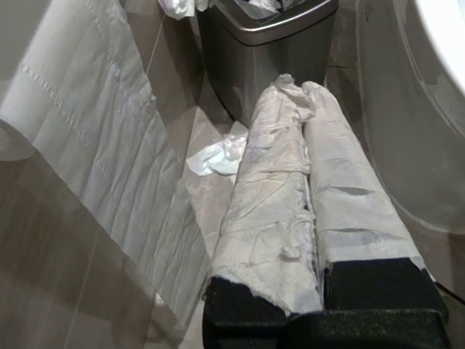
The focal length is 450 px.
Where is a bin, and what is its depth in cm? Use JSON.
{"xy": [261, 44], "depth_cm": 64.5}
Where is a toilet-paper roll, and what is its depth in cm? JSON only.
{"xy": [16, 47], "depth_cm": 20.4}
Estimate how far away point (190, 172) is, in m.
0.859
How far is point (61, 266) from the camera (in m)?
0.449
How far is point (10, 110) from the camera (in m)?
0.196
